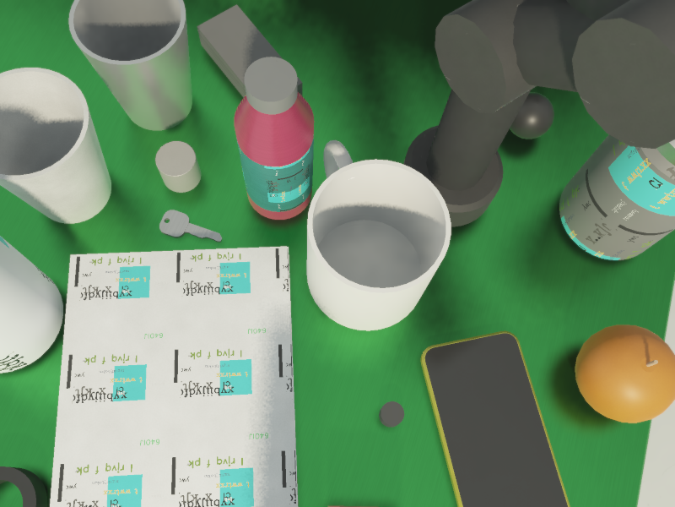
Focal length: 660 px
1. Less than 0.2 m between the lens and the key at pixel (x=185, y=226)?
nope
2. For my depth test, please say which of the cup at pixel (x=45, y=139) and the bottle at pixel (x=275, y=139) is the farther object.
The farther one is the cup.
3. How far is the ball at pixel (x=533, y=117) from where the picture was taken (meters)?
Its depth is about 0.50 m.
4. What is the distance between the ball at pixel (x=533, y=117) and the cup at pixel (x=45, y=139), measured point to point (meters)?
~0.36 m
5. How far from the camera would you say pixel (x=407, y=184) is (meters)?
Pixel (x=407, y=184) sits about 0.43 m away.
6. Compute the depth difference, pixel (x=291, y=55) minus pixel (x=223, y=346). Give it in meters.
Approximately 0.10 m.
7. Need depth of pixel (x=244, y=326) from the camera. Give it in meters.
Around 0.45 m.
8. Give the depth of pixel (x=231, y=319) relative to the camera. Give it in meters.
0.45 m, roughly.
